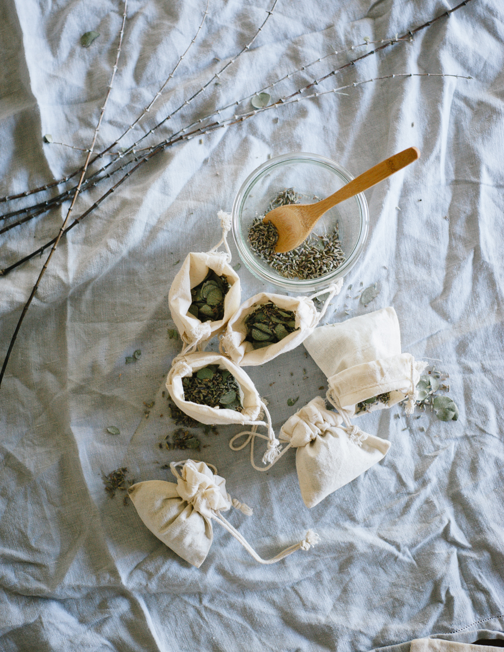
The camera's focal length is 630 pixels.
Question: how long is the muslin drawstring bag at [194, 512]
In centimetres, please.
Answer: 17.4 cm

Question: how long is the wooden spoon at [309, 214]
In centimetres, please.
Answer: 15.4 cm

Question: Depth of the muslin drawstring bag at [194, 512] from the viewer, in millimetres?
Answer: 581 mm

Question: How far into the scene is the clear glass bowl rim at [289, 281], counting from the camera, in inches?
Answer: 22.7 in

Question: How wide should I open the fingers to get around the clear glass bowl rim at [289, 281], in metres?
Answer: 0.130 m

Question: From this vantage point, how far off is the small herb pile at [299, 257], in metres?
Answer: 0.598 m

